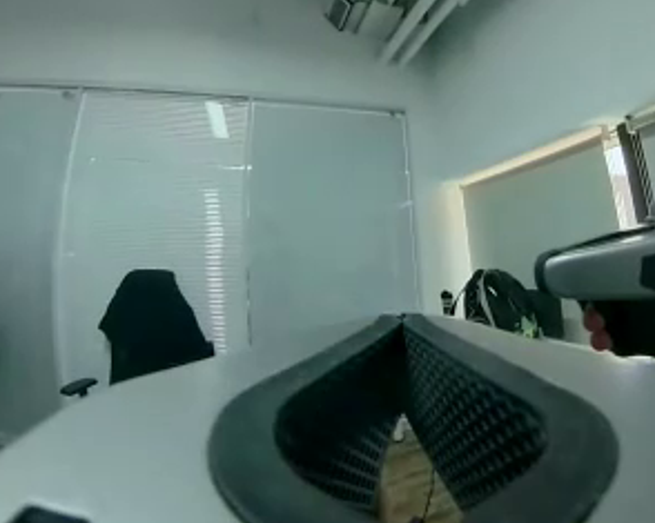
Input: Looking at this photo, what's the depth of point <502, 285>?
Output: 1.41 meters
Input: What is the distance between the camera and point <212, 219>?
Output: 2.08 meters
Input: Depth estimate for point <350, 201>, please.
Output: 2.26 meters
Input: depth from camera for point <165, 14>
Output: 1.92 meters
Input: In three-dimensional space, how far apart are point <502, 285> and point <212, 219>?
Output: 1.66 meters
